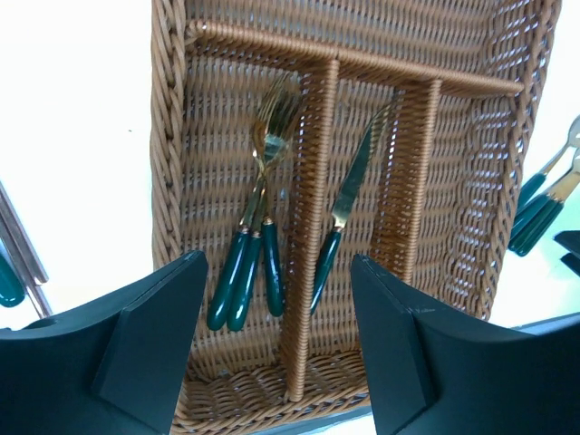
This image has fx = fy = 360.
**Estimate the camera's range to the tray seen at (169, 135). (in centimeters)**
19.6 centimeters

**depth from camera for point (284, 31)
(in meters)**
0.254 meters

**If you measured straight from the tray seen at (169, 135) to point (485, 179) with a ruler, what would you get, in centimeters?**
27.3 centimeters

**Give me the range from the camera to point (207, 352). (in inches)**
11.5 inches

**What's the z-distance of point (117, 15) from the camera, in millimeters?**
220 millimeters

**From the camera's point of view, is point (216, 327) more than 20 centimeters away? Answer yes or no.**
yes

